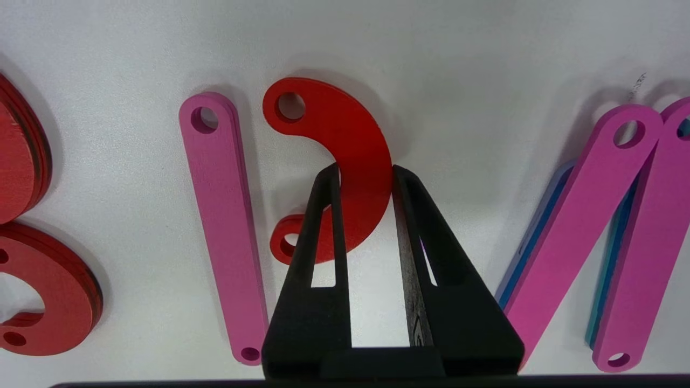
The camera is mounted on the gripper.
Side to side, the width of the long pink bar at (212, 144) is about 2.0 centimeters.
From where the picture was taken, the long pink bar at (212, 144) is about 11.9 centimeters away.
